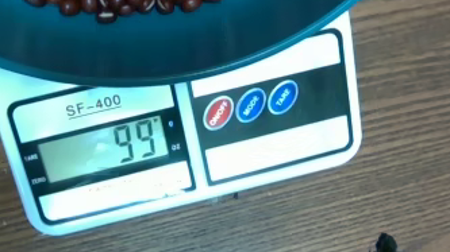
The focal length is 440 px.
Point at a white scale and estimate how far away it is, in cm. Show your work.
Pixel: (125, 152)
Opposite edges: (5, 151), (357, 103)
Apparent size = sqrt((357 - 5)^2 + (151 - 103)^2) = 355 px
Real size: about 15.3 cm
Distance from the camera = focal length * real size / apparent size = 440 * 15.3 / 355 = 19.0 cm
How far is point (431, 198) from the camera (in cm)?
21.9
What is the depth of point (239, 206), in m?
0.21
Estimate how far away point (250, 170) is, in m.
0.20
